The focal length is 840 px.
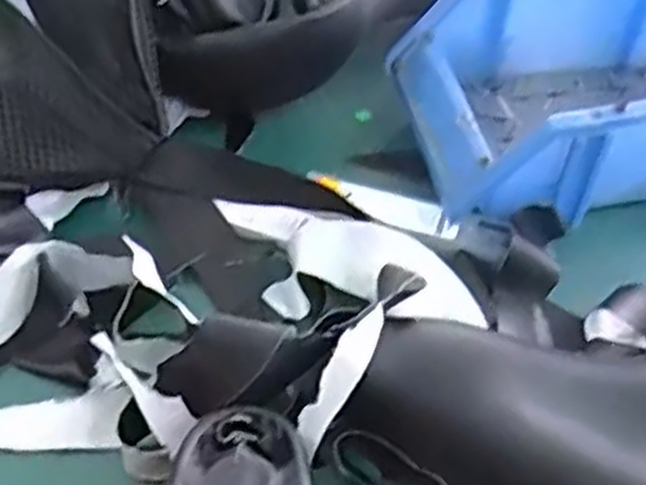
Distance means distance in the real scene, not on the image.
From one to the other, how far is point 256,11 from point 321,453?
0.730 ft

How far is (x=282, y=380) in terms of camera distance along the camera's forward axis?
333 millimetres

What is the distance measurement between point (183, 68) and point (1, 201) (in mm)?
104

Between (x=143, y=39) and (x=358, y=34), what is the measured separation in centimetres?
11.2

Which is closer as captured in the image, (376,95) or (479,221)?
(479,221)

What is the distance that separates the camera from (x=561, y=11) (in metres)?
0.451

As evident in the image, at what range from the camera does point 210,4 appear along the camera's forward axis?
0.403 m

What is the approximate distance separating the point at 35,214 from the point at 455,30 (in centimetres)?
22.8

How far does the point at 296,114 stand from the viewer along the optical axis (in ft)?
1.469

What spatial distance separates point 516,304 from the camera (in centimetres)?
37.6

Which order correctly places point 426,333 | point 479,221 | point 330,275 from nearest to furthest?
point 426,333, point 330,275, point 479,221

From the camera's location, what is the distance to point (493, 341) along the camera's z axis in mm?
316

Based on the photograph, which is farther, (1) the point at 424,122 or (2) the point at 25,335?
(1) the point at 424,122

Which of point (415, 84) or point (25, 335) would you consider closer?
point (25, 335)

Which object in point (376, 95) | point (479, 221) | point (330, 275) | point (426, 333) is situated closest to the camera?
point (426, 333)

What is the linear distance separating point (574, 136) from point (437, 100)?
8.2 cm

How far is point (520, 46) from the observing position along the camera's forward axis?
18.27 inches

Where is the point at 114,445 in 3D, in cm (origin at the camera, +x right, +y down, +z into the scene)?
(-8.2, 8.0, 33.8)

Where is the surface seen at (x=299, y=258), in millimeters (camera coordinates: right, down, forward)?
(-10, 7, 361)

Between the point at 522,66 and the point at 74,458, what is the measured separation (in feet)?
1.030

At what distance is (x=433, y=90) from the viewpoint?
421 mm

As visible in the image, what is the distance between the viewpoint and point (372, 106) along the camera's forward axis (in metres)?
0.459

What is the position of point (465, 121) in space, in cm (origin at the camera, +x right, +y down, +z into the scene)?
(6.8, -5.8, 39.8)
